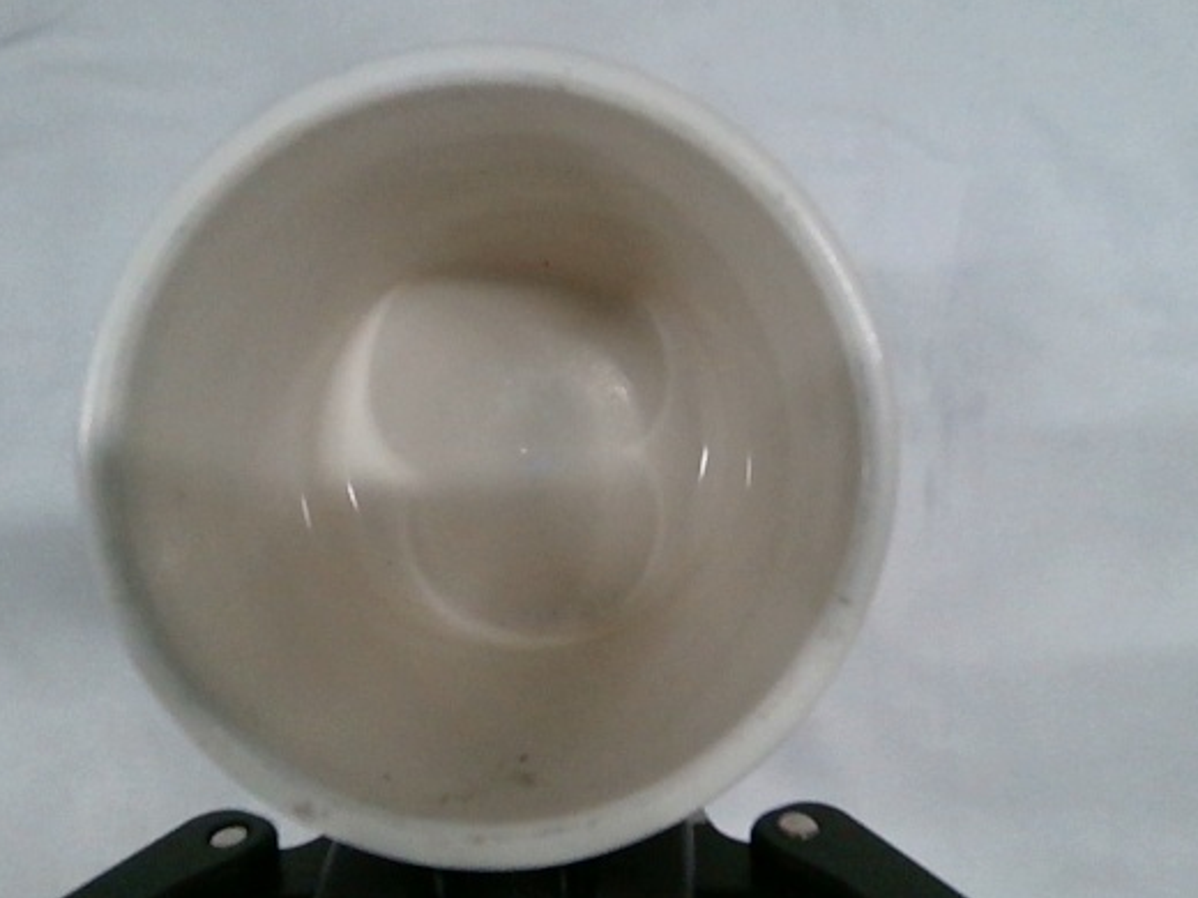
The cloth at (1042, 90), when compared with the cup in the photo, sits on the right.
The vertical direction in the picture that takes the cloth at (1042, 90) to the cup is down.
